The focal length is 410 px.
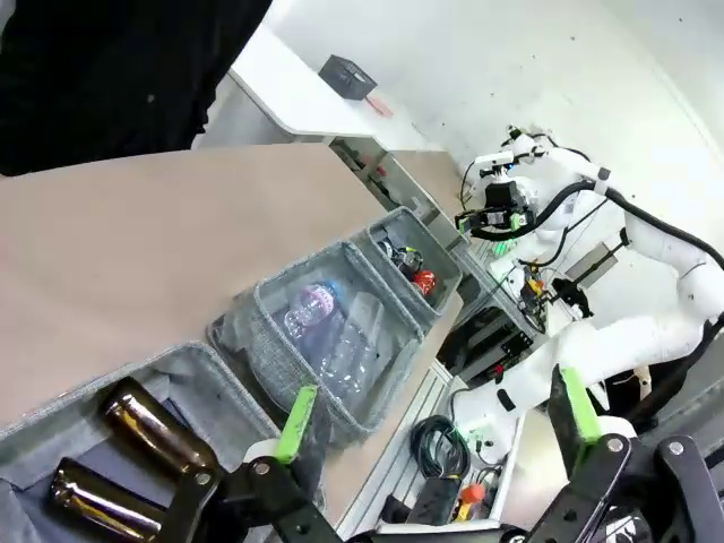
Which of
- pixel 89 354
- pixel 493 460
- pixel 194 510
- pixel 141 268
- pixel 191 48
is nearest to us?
pixel 194 510

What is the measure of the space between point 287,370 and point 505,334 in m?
2.16

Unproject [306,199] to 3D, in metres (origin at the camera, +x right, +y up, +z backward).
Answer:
(-0.119, 0.165, -0.853)

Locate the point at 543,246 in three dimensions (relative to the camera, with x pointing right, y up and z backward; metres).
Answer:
(0.923, 0.161, -1.948)

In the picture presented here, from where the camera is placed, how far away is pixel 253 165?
794 millimetres

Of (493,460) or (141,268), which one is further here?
(493,460)

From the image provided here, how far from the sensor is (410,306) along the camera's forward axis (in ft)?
2.41

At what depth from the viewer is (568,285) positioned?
2.39 meters

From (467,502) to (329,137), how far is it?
1078 mm

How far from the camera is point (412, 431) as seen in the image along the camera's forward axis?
2.786 ft

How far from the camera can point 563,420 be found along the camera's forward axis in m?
0.11

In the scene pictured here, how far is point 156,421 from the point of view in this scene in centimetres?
32.3

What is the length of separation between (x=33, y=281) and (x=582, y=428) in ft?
1.62

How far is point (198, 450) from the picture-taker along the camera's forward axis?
33.6 cm

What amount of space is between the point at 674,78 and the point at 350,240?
3.20 metres

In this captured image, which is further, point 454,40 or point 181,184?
point 454,40

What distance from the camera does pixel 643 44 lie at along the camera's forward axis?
2242mm

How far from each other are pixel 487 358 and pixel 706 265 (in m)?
1.58

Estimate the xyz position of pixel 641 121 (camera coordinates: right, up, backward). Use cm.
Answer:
(223.5, 124.8, -257.0)

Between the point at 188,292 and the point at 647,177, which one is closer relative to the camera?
the point at 188,292

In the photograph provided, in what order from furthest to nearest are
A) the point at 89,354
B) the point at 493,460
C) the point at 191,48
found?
1. the point at 493,460
2. the point at 191,48
3. the point at 89,354

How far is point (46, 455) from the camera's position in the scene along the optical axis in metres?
0.26

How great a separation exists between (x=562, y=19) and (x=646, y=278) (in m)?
2.25
